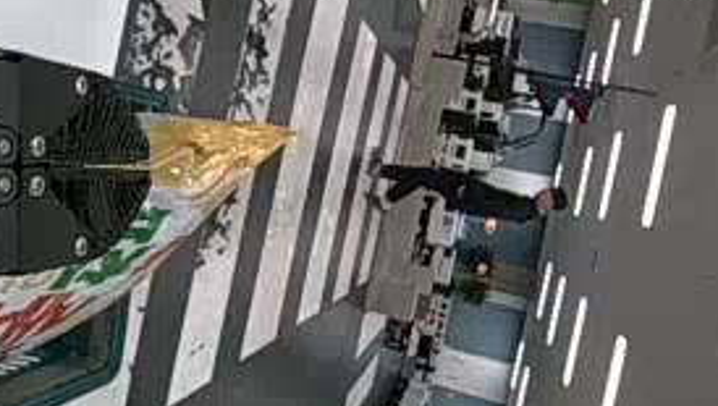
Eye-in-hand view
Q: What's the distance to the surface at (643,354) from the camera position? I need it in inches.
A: 207.0 inches
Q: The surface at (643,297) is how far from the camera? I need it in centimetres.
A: 560.8 centimetres
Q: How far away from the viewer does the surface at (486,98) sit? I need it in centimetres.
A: 973.3 centimetres
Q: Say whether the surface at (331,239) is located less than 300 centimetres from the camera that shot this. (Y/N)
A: N
